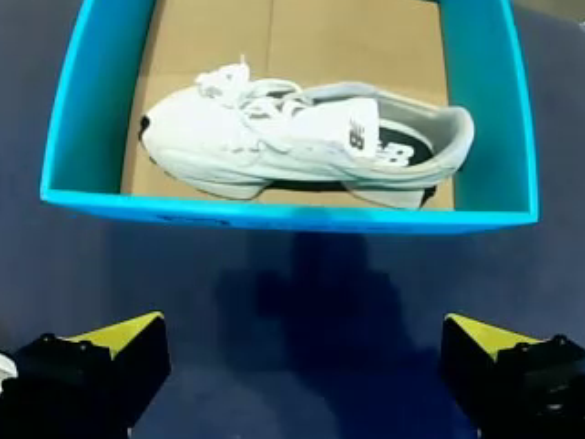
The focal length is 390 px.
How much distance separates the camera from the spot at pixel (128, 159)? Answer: 37.3 cm
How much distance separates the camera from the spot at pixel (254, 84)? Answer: 29.4 cm
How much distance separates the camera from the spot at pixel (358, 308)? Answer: 37.9 cm
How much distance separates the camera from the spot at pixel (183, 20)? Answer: 38.6 cm
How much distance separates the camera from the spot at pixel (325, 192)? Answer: 38.6 cm
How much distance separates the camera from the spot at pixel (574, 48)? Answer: 42.9 cm
